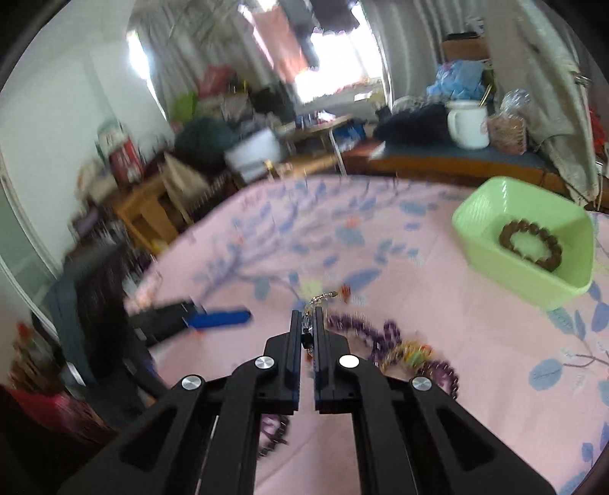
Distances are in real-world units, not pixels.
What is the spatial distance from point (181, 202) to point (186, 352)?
1.472 metres

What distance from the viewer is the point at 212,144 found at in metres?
1.453

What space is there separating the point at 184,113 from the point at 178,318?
8.107 feet

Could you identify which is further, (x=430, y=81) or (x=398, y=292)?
(x=430, y=81)

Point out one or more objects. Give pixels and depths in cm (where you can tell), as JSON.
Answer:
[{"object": "thin chain necklace", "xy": [321, 298]}, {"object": "brown bead bracelet", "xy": [530, 245]}, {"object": "green tray", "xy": [479, 243], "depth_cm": 17.0}, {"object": "white mug", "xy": [468, 123], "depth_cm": 29.3}]

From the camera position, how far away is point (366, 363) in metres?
0.078

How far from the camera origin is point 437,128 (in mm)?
343

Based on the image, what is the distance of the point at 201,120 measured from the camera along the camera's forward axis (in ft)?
4.581

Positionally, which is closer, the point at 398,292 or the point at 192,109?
the point at 398,292

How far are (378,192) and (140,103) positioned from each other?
236.6 cm

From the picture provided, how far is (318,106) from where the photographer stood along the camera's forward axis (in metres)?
1.743

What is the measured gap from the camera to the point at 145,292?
475 mm

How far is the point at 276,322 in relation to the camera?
26.7cm

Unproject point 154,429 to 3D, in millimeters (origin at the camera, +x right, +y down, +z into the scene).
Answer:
(-45, 50, 44)

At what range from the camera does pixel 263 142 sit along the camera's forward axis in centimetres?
165.7

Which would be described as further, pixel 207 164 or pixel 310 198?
pixel 207 164

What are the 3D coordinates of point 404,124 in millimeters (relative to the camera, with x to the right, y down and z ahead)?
(202, -277, 390)

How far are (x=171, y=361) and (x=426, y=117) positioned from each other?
609 millimetres
